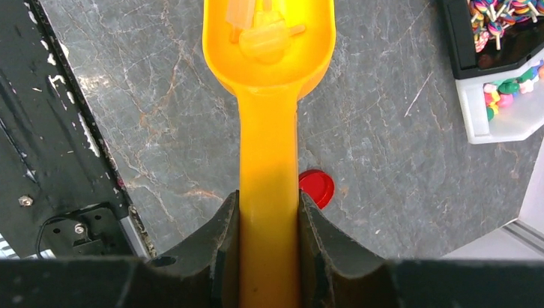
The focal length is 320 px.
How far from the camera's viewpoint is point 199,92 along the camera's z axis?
333 millimetres

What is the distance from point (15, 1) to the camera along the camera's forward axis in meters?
0.253

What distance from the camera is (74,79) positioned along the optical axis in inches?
11.38

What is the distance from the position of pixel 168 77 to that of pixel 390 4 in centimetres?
26.0

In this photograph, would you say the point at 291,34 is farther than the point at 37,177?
No

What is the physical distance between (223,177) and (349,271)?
0.329 metres

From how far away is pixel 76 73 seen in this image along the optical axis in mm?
287

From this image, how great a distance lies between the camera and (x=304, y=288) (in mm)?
101

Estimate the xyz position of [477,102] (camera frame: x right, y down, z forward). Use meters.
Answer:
(0.277, -0.069, 0.431)

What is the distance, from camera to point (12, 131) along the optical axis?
0.285m

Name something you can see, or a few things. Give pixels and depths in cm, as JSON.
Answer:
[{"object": "red lid", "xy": [318, 187], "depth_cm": 43.6}, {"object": "yellow scoop", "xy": [267, 49], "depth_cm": 14.8}]

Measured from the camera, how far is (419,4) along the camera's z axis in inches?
15.14

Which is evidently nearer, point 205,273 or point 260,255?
point 205,273

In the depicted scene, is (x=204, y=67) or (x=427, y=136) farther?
(x=427, y=136)

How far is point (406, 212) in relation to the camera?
0.542 meters

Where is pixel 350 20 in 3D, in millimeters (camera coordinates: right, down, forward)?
(87, -148, 361)

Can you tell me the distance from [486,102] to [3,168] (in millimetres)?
589

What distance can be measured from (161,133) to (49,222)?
143mm
